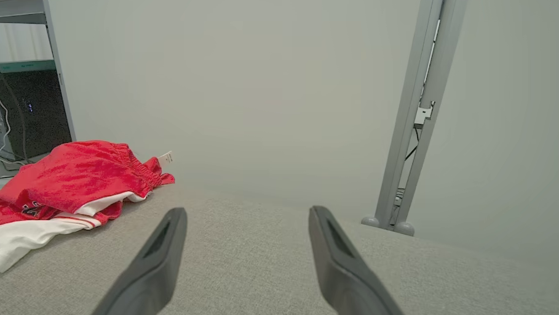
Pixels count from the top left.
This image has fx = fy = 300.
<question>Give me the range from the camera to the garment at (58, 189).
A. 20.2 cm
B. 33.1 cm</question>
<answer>B</answer>
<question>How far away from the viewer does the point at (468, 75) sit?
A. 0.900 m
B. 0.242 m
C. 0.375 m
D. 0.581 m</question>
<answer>D</answer>
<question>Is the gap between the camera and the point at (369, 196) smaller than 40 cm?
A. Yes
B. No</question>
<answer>B</answer>
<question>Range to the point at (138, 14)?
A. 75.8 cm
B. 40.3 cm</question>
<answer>A</answer>
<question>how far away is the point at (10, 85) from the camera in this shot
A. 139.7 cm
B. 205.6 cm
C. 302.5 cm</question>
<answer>A</answer>
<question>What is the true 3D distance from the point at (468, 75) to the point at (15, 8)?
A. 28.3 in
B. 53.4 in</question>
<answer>B</answer>
